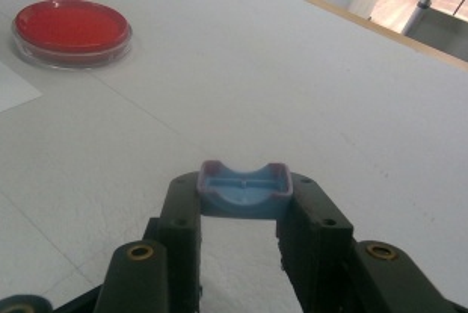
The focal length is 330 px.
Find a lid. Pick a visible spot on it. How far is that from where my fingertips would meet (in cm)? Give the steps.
Where the fingertips would meet: pixel (236, 200), depth ≈ 11.2 cm
Lid: pixel (70, 26), depth ≈ 23.2 cm
Ahead = object depth - fingertip depth = 23.2 - 11.2 = 12.0 cm
Right of the fingertips ≈ -10.9 cm
Down from the fingertips ≈ -11.6 cm
Total distance = √(ahead² + right² + down²) = √(12.0² + (-10.9)² + (-11.6)²) = 19.9 cm
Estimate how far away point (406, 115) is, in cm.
25.5
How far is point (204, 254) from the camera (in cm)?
14.5
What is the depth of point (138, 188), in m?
0.163
